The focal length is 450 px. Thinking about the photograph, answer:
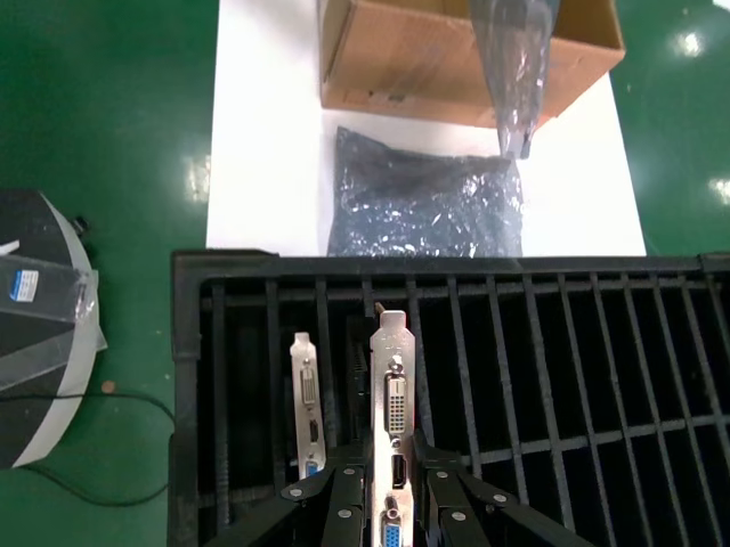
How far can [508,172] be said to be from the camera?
1.798 ft

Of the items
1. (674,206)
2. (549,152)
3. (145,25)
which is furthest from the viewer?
(674,206)

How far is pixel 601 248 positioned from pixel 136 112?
1104 mm

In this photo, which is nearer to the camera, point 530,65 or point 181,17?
point 530,65

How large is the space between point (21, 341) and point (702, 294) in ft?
3.253

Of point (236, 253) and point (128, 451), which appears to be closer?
point (236, 253)

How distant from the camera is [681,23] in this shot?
77.50 inches

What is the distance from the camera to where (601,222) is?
24.18 inches

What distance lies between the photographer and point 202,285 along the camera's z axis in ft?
1.040

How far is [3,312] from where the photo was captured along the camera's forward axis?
75.0cm

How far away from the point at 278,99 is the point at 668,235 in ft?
5.392

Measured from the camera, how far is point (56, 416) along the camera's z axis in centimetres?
77.0

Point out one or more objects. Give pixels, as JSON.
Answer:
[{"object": "graphics card", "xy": [391, 400]}]

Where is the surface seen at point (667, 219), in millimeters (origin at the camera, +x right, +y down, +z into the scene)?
(1120, -213, 1649)

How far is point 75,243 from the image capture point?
2.841 feet

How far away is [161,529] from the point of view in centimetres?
92.4

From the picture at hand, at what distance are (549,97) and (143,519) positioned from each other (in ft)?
3.503

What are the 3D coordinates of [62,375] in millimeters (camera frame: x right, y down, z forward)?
(-527, 171, 763)
